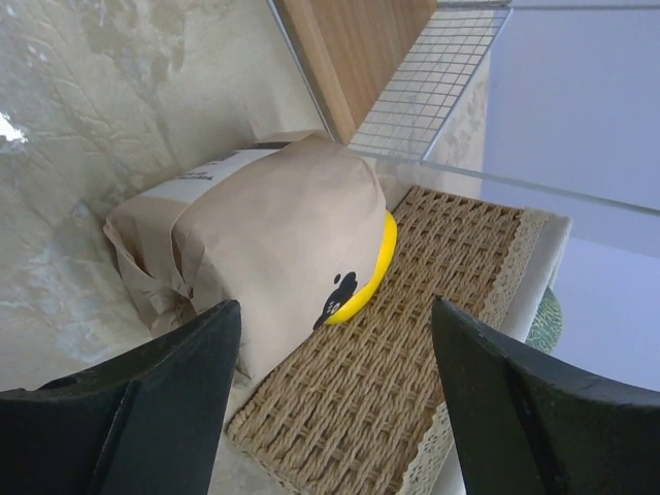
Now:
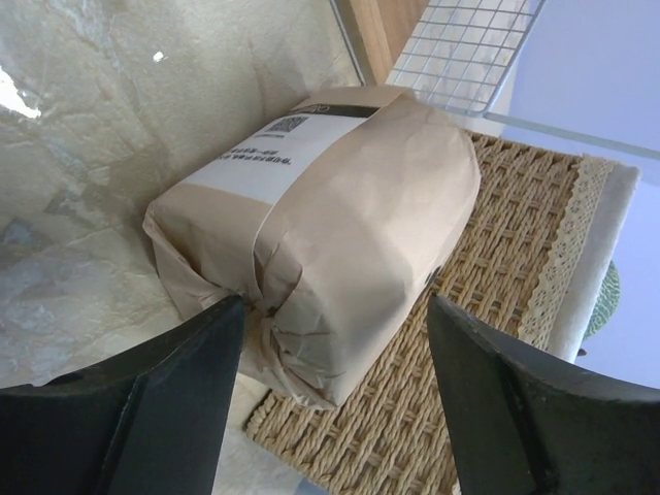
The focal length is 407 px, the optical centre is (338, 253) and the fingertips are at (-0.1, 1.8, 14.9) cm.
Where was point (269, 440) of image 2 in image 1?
[247, 440]
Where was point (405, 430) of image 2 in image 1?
[366, 429]
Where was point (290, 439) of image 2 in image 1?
[265, 439]
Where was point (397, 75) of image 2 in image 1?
[359, 137]
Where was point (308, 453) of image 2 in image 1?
[281, 450]
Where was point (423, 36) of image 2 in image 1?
[380, 110]
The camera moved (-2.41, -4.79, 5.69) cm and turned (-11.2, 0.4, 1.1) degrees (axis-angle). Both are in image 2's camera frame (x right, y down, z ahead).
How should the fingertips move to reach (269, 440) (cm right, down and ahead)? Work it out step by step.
Match in image 1: (247, 440)
Lens distortion: small
With the camera's turn undone = (247, 440) rotated by (11.2, -0.4, -1.1) degrees = (253, 352)
Parallax in y = 352 − 440 = -88 px
Pixels from centre = 352 − 253 = 99 px
Depth = (focal length × move down − pixels from centre × move ahead) ÷ parallax = (407 × (-4.79) − 99 × 5.69) ÷ (-88) = (-1949.53 − 563.31) ÷ (-88) = -2512.84 ÷ (-88) = 28.6 cm
Right of the camera = (x − centre x) × depth ÷ focal length = (269 − 338) × 28.6 ÷ 407 = -4.8 cm
Down from the camera = (y − centre y) × depth ÷ focal length = (440 − 253) × 28.6 ÷ 407 = 13.1 cm
From the fingertips = (right, down, depth) − fingertips = (-4.8, 13.1, 28.6) − (-0.1, 1.8, 14.9) = (-4.7, 11.3, 13.7) cm
Between the fingers? no
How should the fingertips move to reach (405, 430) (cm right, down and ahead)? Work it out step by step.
Match in image 1: (366, 429)
Lens distortion: small
With the camera's turn undone = (366, 429) rotated by (11.2, -0.4, -1.1) degrees = (364, 340)
Parallax in y = 340 − 430 = -90 px
Pixels from centre = 340 − 253 = 87 px
Depth = (focal length × move down − pixels from centre × move ahead) ÷ parallax = (407 × (-4.79) − 87 × 5.69) ÷ (-90) = (-1949.53 − 495.03) ÷ (-90) = -2444.56 ÷ (-90) = 27.2 cm
Right of the camera = (x − centre x) × depth ÷ focal length = (405 − 338) × 27.2 ÷ 407 = 4.5 cm
Down from the camera = (y − centre y) × depth ÷ focal length = (430 − 253) × 27.2 ÷ 407 = 11.8 cm
From the fingertips = (right, down, depth) − fingertips = (4.5, 11.8, 27.2) − (-0.1, 1.8, 14.9) = (4.6, 10.0, 12.3) cm
Between the fingers? no
